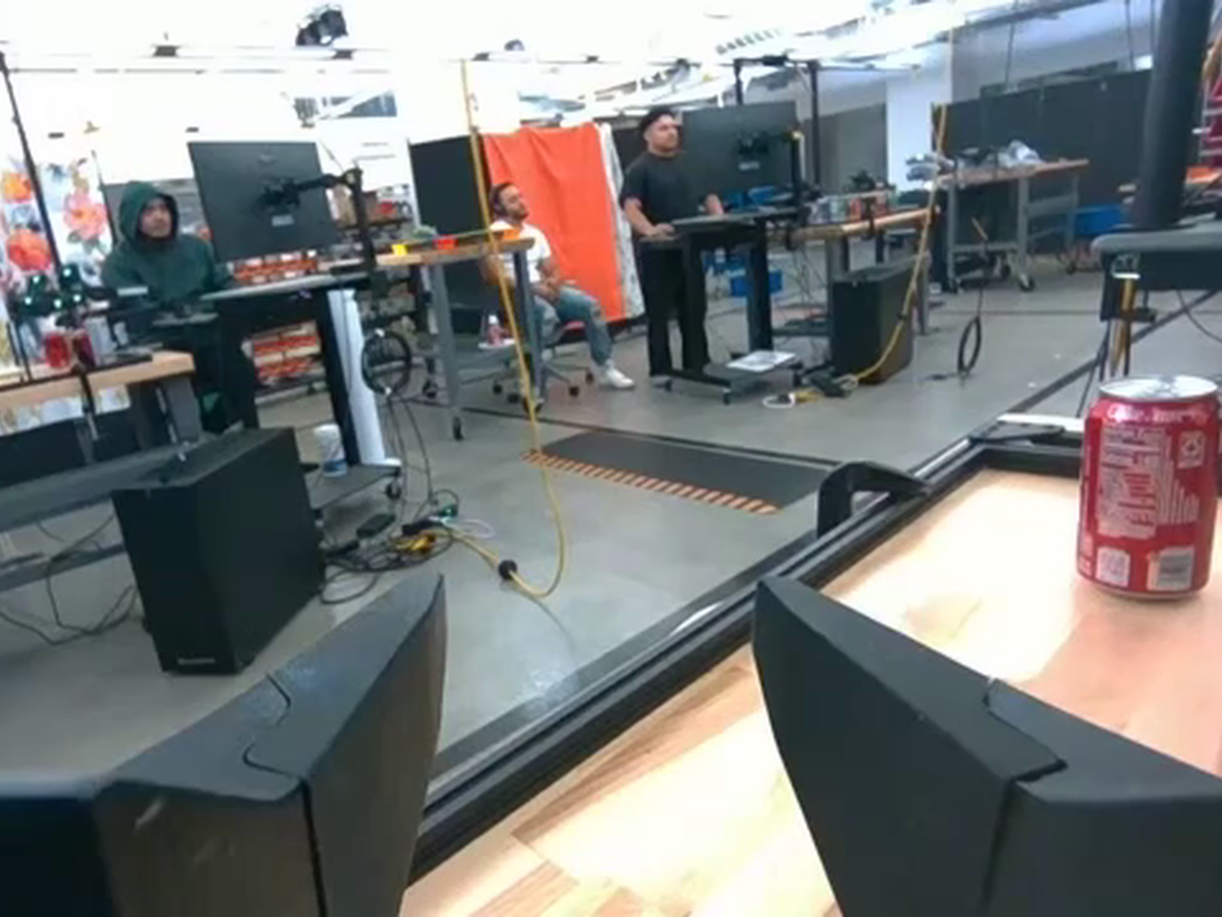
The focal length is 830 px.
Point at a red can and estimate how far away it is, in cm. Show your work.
Location: (1149, 485)
Edges: (1141, 597), (1158, 379)
Span in pixels = sqrt((1158 - 1141)^2 + (597 - 379)^2) = 219 px
True span: about 12.7 cm
Distance from the camera = focal length * true span / span in pixels = 830 * 12.7 / 219 = 48.1 cm
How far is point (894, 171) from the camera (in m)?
5.21
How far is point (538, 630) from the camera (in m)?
2.31
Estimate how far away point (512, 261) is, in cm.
439.0
